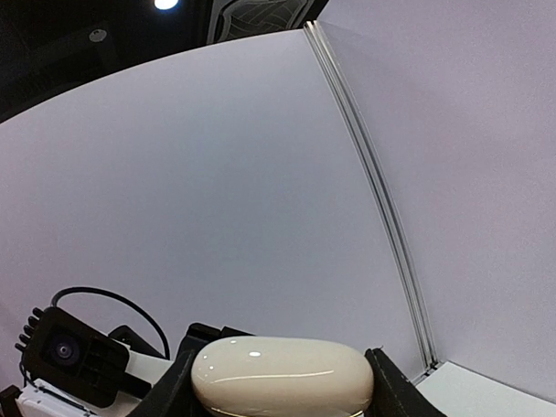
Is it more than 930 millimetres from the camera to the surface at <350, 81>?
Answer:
No
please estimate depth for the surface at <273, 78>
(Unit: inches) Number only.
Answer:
26.2
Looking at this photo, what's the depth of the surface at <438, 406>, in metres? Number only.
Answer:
0.528
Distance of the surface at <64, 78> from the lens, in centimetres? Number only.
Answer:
204.8
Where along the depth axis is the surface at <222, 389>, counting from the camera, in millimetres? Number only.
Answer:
69
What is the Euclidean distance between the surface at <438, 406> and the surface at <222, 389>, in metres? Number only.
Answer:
0.705
